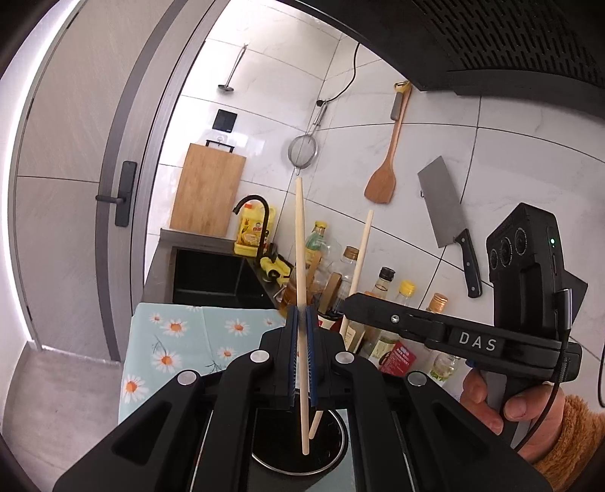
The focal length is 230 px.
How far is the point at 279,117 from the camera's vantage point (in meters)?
0.90

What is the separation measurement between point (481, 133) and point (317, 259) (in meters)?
0.49

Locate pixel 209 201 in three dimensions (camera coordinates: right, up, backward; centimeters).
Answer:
(-39.6, 21.6, -90.5)

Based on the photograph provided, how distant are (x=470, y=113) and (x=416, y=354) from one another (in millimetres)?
523

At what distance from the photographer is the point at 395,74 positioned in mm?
532

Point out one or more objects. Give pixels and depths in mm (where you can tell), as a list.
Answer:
- hanging strainer [303,153]: 885 mm
- cleaver [444,204]: 401 mm
- wooden cutting board [208,193]: 890 mm
- wooden spatula [384,178]: 555 mm
- fuzzy orange sleeve [567,435]
- black utensil holder [333,452]

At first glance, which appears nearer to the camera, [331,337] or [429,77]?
[331,337]

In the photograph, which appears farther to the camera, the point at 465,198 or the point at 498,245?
the point at 465,198

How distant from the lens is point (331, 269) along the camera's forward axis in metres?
0.52

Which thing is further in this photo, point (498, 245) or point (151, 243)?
point (151, 243)

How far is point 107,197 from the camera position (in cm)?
68.9

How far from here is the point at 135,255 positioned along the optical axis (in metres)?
0.86

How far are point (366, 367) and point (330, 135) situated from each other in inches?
35.03

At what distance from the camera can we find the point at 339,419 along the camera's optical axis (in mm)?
188

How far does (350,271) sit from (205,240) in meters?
0.69

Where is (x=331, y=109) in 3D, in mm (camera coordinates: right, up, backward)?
(113, 584, -821)

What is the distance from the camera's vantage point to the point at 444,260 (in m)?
0.41

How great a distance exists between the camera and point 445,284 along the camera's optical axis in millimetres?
396
